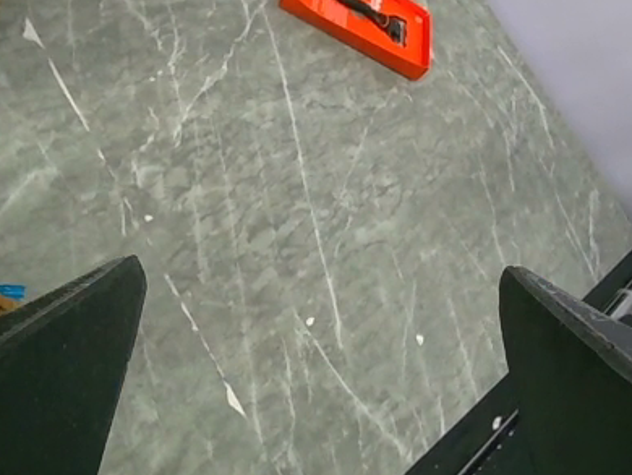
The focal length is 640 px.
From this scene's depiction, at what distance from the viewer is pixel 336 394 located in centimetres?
47.8

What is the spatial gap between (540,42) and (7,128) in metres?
0.70

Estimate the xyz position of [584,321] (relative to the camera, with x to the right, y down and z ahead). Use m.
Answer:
(0.045, 0.014, 0.104)

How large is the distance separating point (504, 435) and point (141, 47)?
1.463ft

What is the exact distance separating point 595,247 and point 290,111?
41.0 centimetres

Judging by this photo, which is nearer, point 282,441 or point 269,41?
point 282,441

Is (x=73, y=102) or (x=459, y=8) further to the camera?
(x=459, y=8)

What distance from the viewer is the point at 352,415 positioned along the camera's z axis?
47.8cm

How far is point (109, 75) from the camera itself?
48.3 centimetres

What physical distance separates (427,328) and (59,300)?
1.502ft

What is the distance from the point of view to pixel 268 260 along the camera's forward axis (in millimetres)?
493

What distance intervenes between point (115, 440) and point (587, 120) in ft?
2.39

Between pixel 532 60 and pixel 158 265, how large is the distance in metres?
0.65

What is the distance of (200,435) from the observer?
0.41 m

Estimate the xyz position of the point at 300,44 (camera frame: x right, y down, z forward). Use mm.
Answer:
(-15, -187, 607)

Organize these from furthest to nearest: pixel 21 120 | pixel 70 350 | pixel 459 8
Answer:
pixel 459 8 → pixel 21 120 → pixel 70 350

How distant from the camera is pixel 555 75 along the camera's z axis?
85.3 centimetres

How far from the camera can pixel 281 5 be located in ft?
2.01

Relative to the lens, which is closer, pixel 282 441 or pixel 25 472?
pixel 25 472

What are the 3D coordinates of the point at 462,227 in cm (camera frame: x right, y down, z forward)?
(14.6, -1.0, 62.5)

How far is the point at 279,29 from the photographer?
60.0 cm

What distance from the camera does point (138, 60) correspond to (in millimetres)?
501

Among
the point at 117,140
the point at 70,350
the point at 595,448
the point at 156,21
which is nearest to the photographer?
the point at 595,448
